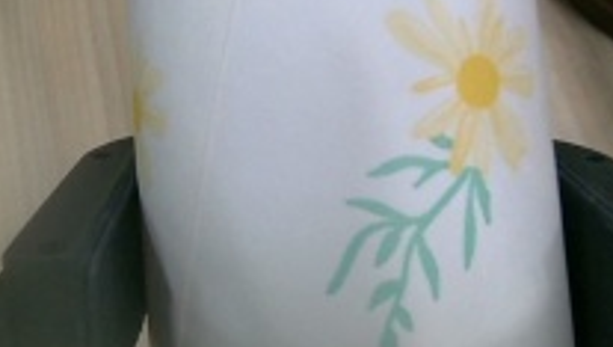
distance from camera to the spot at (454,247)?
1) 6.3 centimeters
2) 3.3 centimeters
1) 6.3 centimeters

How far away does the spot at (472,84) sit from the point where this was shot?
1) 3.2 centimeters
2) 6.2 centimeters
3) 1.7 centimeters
2) 6.2 centimeters

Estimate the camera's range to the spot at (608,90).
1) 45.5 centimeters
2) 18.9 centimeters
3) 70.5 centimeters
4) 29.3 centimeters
2) 18.9 centimeters

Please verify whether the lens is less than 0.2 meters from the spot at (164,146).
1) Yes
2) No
1) Yes

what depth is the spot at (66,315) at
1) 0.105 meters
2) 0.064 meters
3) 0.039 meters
2) 0.064 meters

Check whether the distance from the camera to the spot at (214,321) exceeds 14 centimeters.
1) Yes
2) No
2) No

